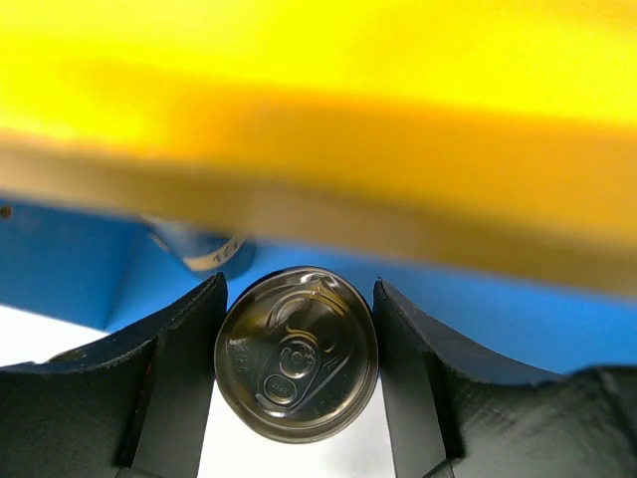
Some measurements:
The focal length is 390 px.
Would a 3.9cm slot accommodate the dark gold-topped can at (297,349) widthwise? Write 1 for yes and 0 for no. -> 0
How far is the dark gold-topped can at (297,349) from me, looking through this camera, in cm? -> 12.5
